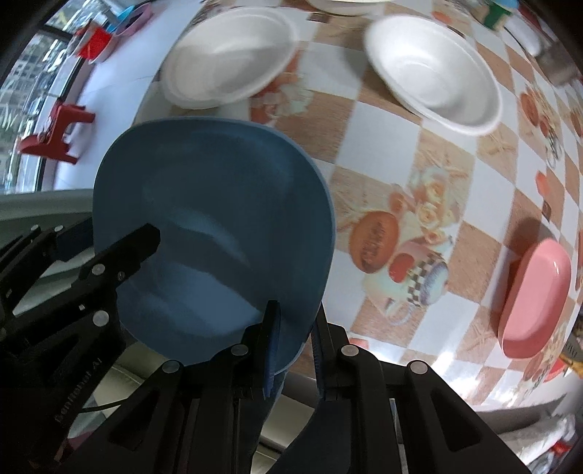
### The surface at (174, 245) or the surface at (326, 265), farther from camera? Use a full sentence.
Comparing the surface at (174, 245) with the surface at (326, 265), the object at greater depth is the surface at (174, 245).

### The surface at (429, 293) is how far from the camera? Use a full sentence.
Relative to the camera, the surface at (429, 293) sits at a depth of 16.6 centimetres.

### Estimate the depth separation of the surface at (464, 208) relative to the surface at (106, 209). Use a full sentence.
The surface at (464, 208) is farther from the camera than the surface at (106, 209) by 4.9 centimetres.

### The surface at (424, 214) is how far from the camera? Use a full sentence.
The surface at (424, 214) appears at a camera distance of 15.8 centimetres.

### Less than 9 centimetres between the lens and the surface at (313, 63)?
no

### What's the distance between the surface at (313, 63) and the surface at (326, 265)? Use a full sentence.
Measured in 3D, the distance from the surface at (313, 63) to the surface at (326, 265) is 18.5 centimetres.

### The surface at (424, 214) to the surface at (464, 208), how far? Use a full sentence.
The direct distance between the surface at (424, 214) and the surface at (464, 208) works out to 4.3 centimetres.

